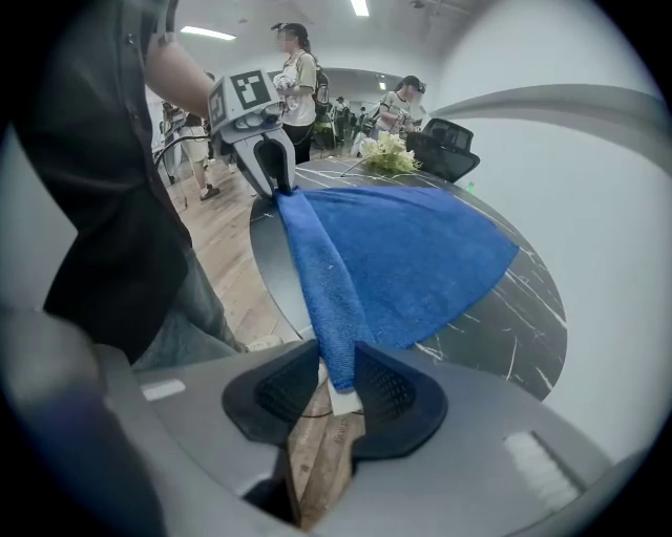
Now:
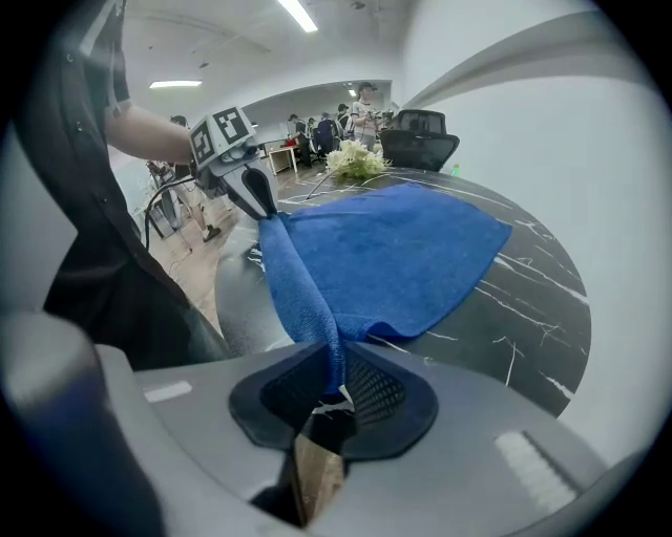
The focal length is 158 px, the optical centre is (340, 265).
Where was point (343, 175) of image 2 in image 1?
[372, 164]
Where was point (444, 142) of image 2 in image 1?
[465, 158]
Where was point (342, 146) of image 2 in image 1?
[380, 136]
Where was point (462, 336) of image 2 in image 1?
[483, 321]
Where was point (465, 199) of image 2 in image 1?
[480, 217]
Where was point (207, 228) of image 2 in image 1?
[206, 186]
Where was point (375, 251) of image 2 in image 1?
[416, 239]
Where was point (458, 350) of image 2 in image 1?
[481, 331]
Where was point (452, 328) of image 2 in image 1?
[476, 314]
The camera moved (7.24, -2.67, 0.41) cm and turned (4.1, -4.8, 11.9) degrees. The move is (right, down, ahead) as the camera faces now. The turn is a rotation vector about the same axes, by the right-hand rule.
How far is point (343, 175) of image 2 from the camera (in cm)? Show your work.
Match in image 1: (372, 164)
Lens distortion: too large to triangulate
Estimated depth ≈ 51.9 cm
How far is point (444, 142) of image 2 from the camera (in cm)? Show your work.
Match in image 1: (465, 158)
Lens distortion: too large to triangulate
Estimated depth ≈ 74.2 cm
